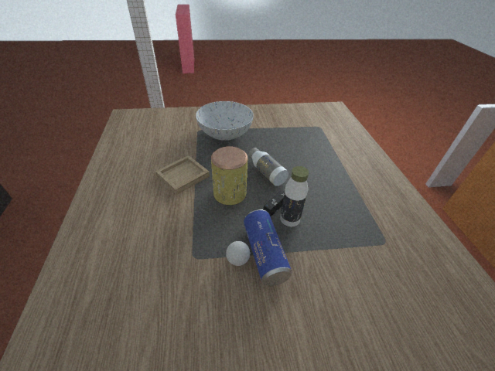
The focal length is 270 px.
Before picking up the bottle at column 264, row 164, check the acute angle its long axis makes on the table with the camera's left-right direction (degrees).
About 57 degrees.

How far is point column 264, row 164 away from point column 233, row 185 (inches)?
About 5 in.

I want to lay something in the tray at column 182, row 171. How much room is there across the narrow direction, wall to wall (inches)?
About 3 in.

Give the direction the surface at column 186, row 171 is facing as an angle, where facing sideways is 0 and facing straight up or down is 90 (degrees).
About 90 degrees.

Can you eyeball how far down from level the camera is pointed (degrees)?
About 43 degrees.

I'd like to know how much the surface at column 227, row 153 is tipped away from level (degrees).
About 0 degrees.

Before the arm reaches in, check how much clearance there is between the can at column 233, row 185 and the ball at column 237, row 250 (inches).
About 4 in.

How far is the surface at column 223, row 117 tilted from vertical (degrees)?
About 45 degrees.

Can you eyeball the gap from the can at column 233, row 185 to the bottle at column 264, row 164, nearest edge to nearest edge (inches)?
About 2 in.

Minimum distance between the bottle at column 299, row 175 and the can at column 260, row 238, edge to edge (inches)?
About 1 in.

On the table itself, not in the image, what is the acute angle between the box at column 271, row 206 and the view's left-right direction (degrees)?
About 50 degrees.

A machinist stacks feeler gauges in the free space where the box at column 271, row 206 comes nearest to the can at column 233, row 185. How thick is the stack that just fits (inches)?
About 2 in.

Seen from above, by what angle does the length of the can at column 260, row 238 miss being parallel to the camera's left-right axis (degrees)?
About 76 degrees.

